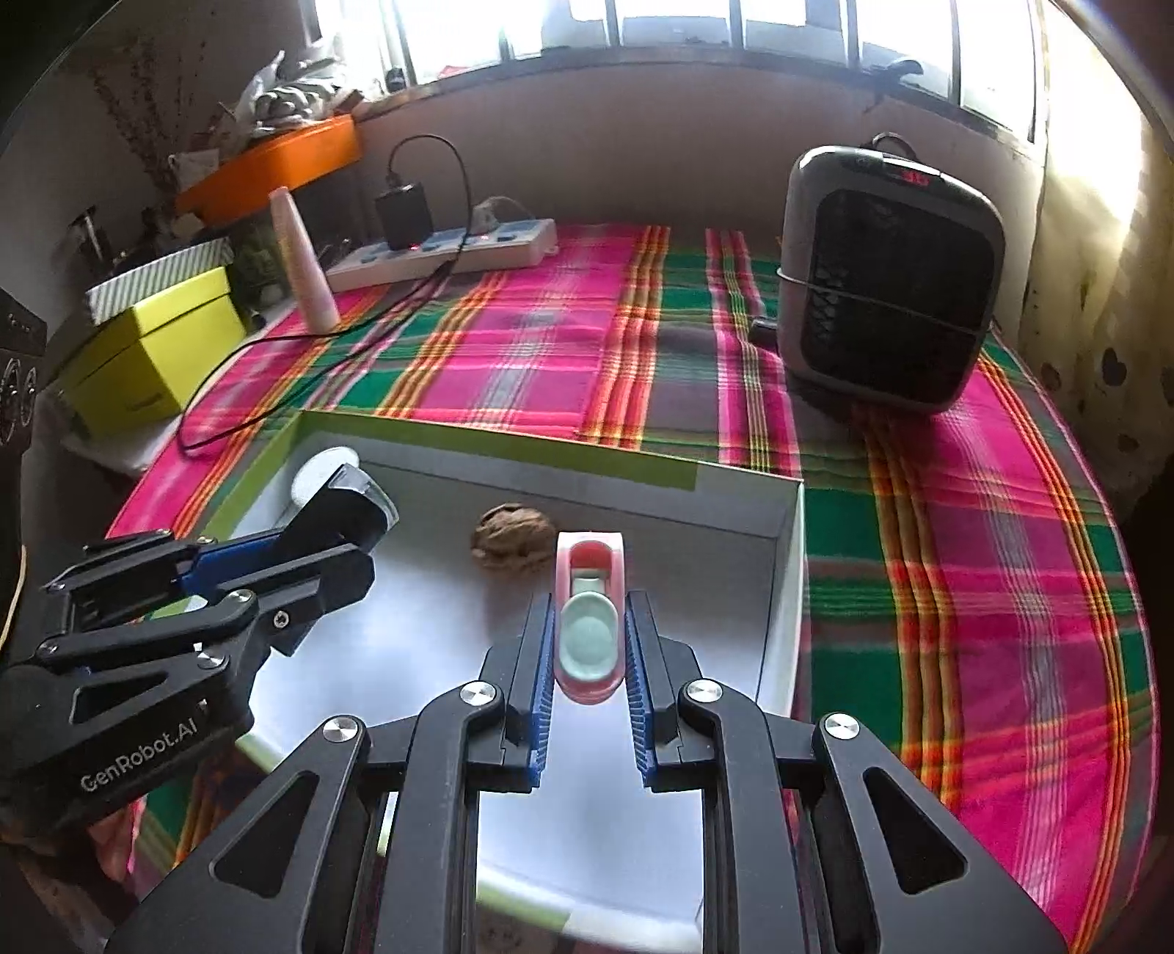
Q: the pink clip at (588, 561) vs the power strip at (515, 243), which is further away
A: power strip
